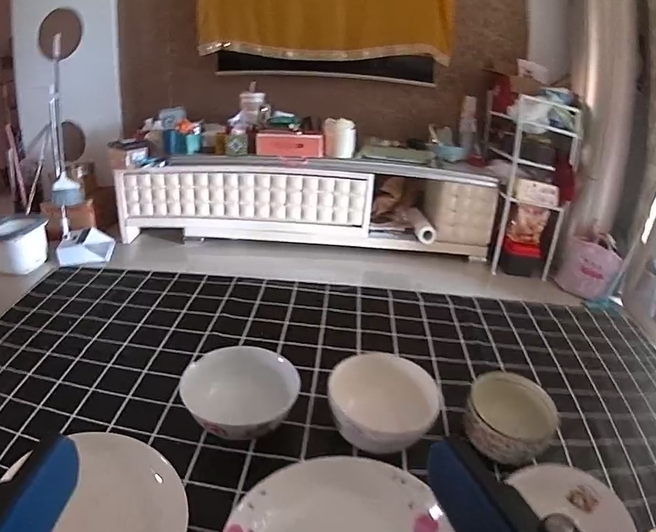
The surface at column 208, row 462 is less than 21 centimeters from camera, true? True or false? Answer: false
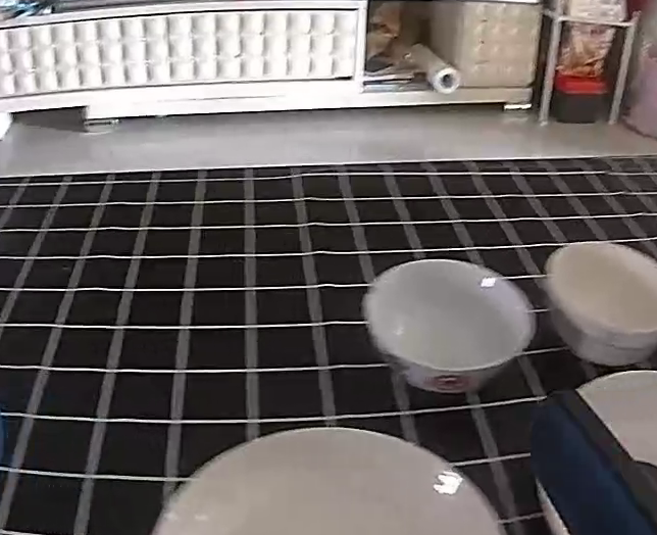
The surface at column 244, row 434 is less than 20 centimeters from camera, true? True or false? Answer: false
